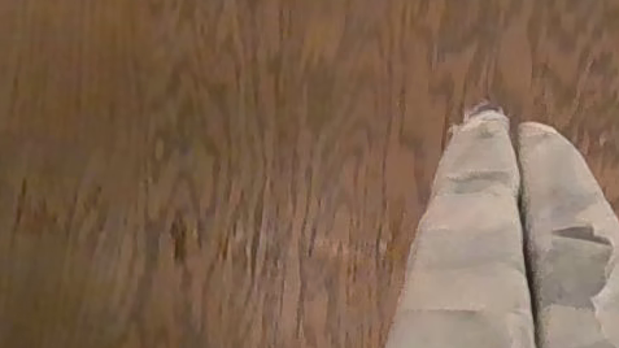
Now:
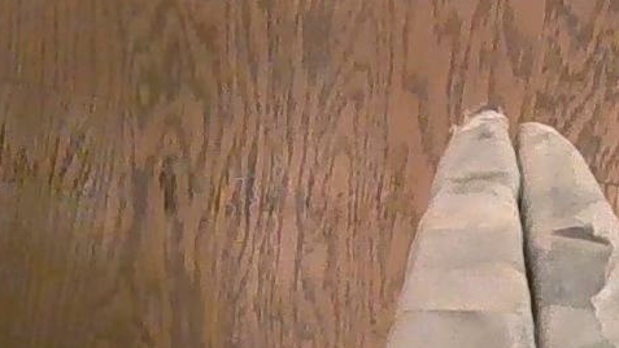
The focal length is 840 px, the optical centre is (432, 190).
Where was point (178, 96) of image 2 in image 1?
[190, 152]
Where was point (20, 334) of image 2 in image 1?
out of view
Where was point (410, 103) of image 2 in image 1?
[407, 158]
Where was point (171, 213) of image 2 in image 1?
[181, 262]
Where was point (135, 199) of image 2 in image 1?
[147, 248]
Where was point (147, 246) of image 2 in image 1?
[157, 293]
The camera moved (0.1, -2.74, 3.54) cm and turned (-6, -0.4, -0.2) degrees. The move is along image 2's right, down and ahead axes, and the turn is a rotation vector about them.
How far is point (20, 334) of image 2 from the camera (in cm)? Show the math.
Match in image 1: out of view, so can't triangulate
Depth by eye ≈ 57.5 cm
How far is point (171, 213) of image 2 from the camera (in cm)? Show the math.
Match in image 1: (181, 262)
Lens distortion: small
With the camera's turn undone = (181, 262) rotated by (6, 0.4, 0.2) degrees = (188, 173)
Parallax in y = 173 − 213 = -40 px
Pixels from centre = 173 − 190 = -17 px
Depth = (focal length × move down − pixels from centre × move ahead) ÷ parallax = (840 × (-2.74) − (-17) × 3.54) ÷ (-40) = (-2301.6 − (-60.18)) ÷ (-40) = -2241.42 ÷ (-40) = 56.0 cm
